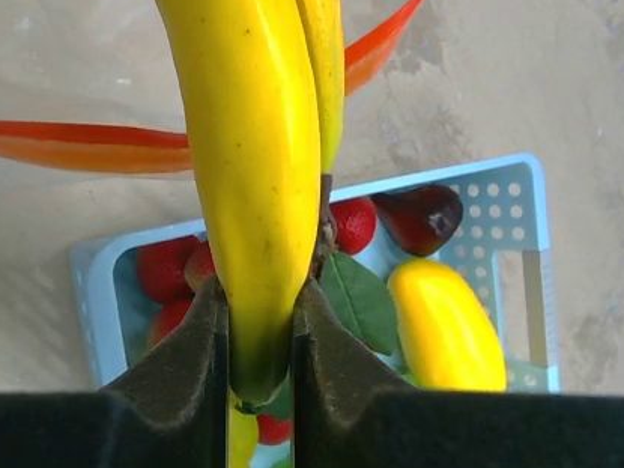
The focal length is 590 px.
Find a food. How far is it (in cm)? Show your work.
Location: (423, 217)
Edges: (386, 228), (462, 214)
Span in pixels = √((462 − 386)² + (228 − 214)²) = 77 px
Physical span ≈ 5.0 cm
Distance = focal length × physical span ÷ span in pixels = 590 × 5.0 ÷ 77 = 38.3 cm
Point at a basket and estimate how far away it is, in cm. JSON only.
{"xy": [502, 190], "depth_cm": 38.8}
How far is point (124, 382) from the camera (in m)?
0.082
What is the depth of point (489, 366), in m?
0.386
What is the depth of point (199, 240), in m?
0.287
